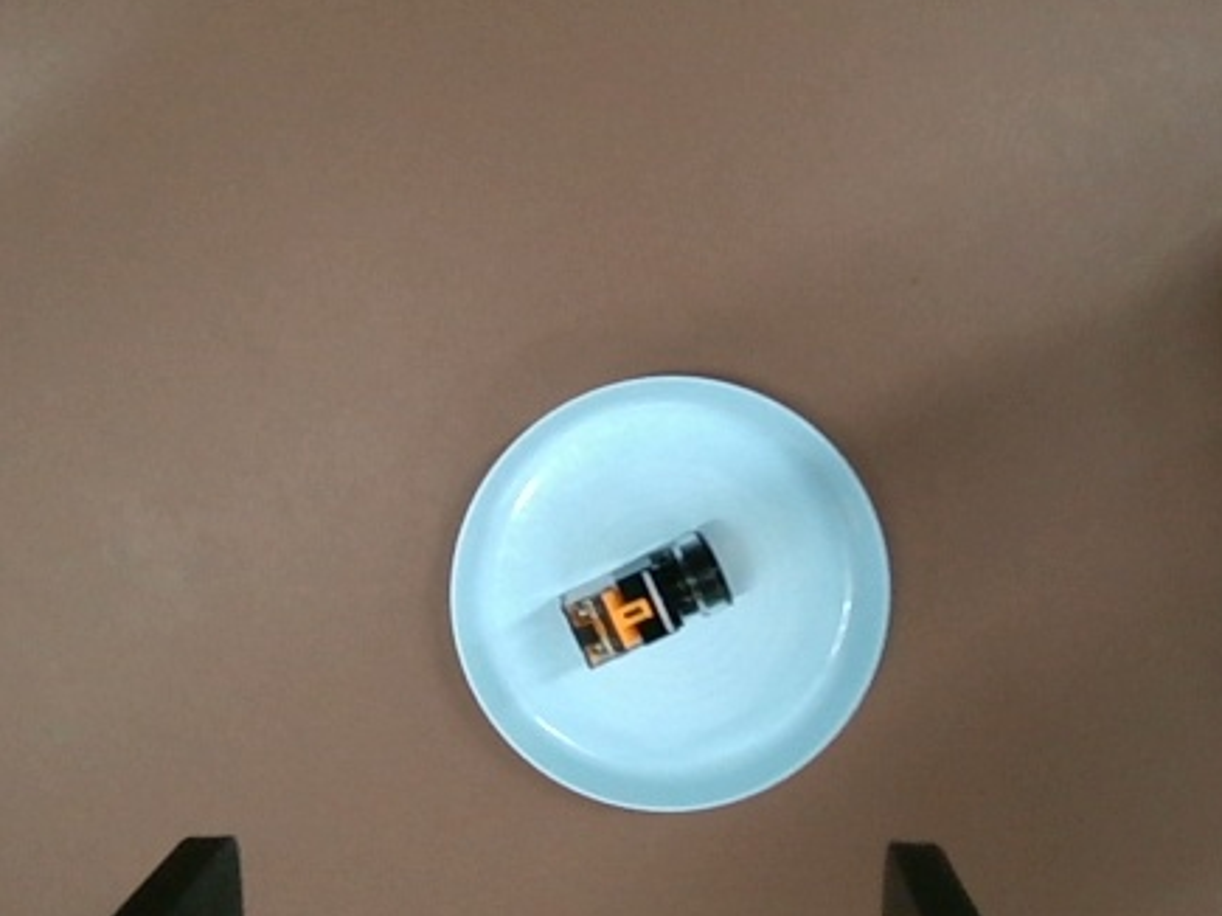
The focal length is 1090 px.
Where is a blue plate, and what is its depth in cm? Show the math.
Position in the image: (720, 709)
Opposite edges: (515, 748), (825, 438)
Size in pixels = √((825 - 515)² + (748 - 438)²) = 438 px
Actual size ≈ 18.7 cm
Depth = focal length · actual size / size in pixels = 1090 · 18.7 / 438 = 46.5 cm
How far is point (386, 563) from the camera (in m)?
0.47
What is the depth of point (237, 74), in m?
0.46
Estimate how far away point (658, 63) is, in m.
0.46
